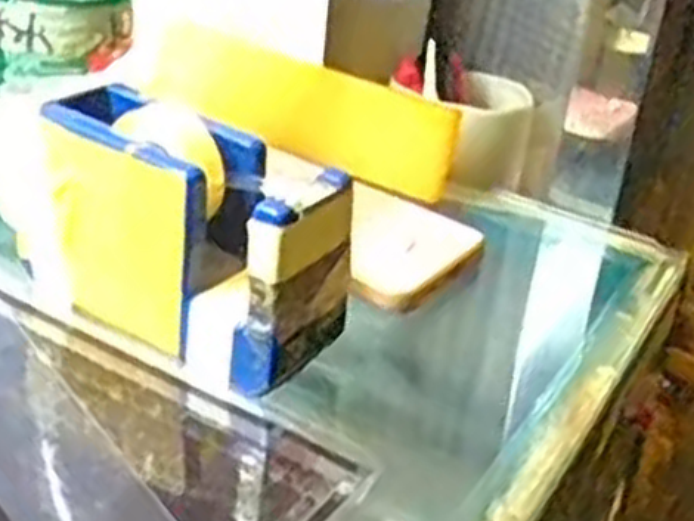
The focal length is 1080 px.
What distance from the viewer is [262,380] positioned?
0.393m

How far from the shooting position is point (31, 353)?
0.409 metres

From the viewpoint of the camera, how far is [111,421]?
37.9 centimetres

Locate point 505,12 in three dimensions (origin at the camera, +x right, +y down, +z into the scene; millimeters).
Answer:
(96, -150, 644)

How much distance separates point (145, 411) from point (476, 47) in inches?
14.76

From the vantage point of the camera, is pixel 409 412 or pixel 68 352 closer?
pixel 68 352

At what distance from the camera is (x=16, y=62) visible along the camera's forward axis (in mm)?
447

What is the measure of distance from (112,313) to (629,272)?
246mm

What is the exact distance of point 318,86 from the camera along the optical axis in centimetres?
59.2

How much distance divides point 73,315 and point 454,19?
1.123 ft

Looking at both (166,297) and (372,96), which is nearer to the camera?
(166,297)

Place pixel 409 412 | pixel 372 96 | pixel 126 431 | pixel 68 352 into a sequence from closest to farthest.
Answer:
pixel 126 431 < pixel 68 352 < pixel 372 96 < pixel 409 412

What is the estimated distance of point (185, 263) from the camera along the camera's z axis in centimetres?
39.4

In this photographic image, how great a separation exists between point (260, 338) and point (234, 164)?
0.218ft

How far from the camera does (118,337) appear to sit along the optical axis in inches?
16.58

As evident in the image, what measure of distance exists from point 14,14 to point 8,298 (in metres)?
0.114

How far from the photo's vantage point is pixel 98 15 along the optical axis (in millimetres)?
446

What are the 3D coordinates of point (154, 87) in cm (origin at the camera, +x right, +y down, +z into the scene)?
(-11.5, -10.3, 64.9)

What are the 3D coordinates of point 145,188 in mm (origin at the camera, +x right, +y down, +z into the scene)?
(-72, -26, 389)

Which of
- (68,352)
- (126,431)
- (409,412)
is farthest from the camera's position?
(409,412)

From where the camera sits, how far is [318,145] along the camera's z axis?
61.2cm

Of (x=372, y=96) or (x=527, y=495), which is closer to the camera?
(x=527, y=495)

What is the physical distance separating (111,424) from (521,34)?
14.76 inches
